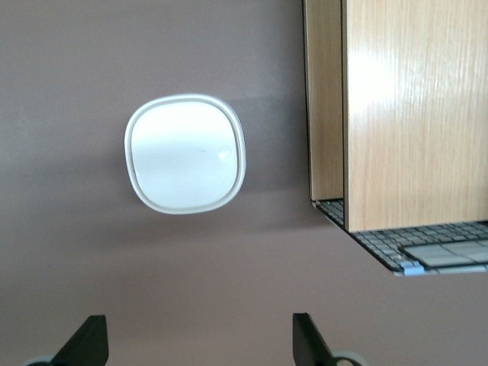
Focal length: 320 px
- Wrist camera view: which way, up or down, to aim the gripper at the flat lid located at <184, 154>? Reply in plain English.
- For pointing at the flat lid located at <184, 154>, the required shift in the wrist image is up.
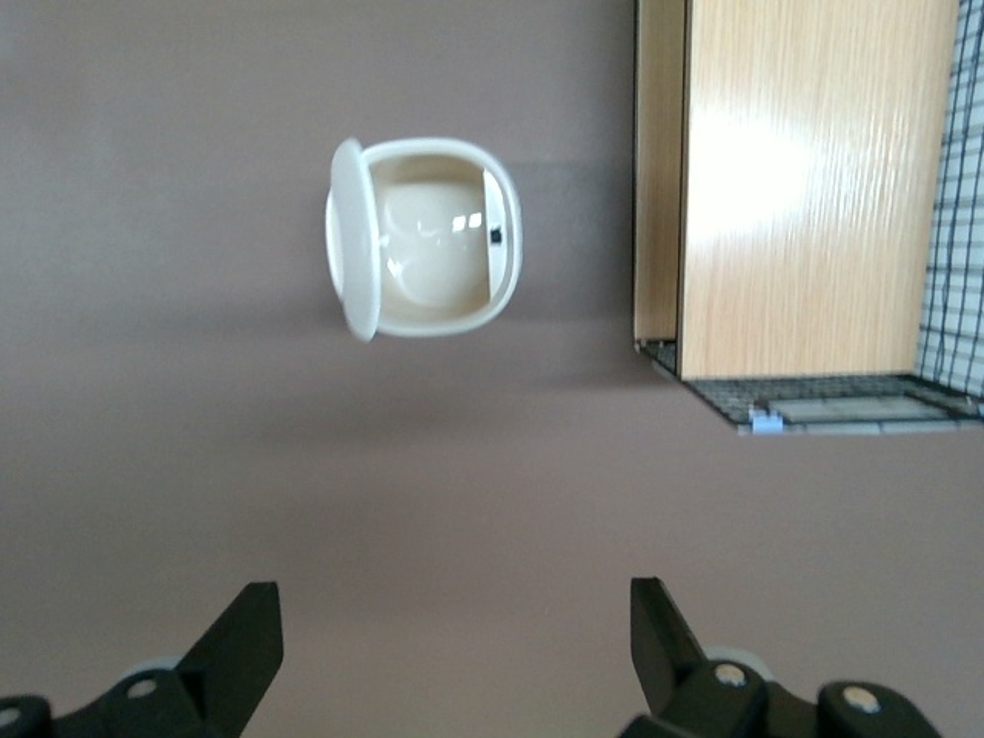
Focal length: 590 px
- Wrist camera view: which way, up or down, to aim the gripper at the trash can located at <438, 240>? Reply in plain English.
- For pointing at the trash can located at <438, 240>, the required shift in the wrist image is up.
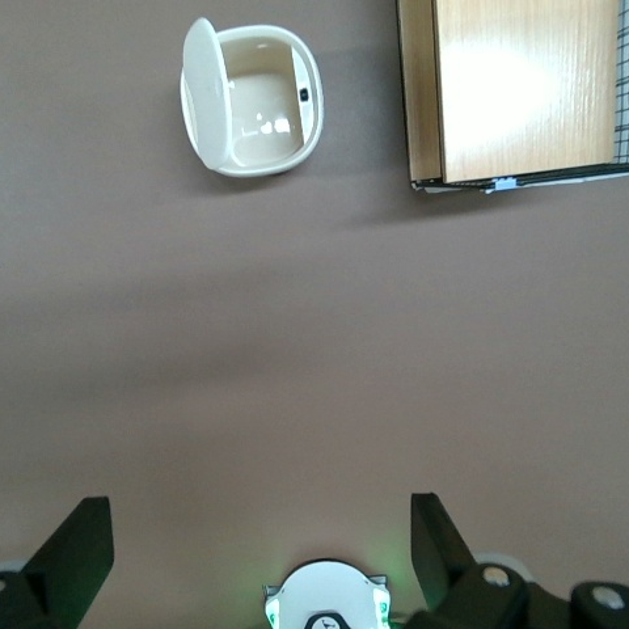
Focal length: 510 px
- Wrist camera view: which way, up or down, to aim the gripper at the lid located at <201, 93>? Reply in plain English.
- For pointing at the lid located at <201, 93>, the required shift in the wrist image is up.
